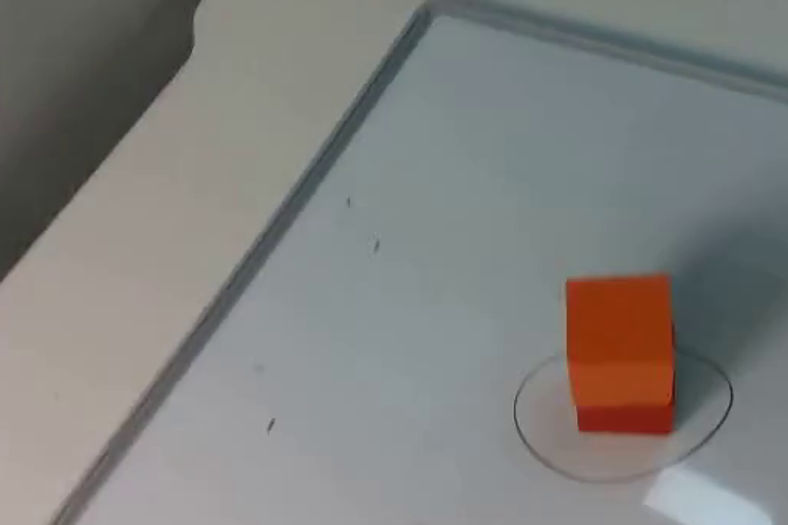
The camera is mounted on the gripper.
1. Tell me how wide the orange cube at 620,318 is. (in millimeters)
49 mm
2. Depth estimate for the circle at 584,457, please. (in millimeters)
515 mm
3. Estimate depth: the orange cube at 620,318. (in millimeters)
443 mm
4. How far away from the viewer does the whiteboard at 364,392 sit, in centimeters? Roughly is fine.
56 cm
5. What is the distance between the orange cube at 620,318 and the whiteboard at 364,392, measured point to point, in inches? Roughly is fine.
7 in
